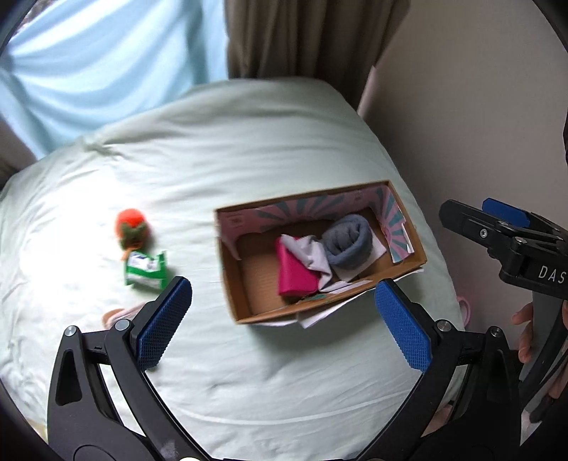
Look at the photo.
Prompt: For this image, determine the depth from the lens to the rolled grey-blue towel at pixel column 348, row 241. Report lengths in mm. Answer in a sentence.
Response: Seen from the camera, the rolled grey-blue towel at pixel column 348, row 241 lies at a depth of 348 millimetres.

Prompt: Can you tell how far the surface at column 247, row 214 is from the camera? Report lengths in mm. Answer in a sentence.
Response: In camera coordinates, the surface at column 247, row 214 has a depth of 345 millimetres.

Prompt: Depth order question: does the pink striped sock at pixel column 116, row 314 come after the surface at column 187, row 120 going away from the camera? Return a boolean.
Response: False

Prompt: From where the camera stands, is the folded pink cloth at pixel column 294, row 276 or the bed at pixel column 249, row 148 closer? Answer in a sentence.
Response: Between the bed at pixel column 249, row 148 and the folded pink cloth at pixel column 294, row 276, the nearer to the camera turns out to be the folded pink cloth.

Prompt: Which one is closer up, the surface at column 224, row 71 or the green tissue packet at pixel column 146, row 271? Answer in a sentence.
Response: For the surface at column 224, row 71 versus the green tissue packet at pixel column 146, row 271, closer to the camera is the green tissue packet at pixel column 146, row 271.

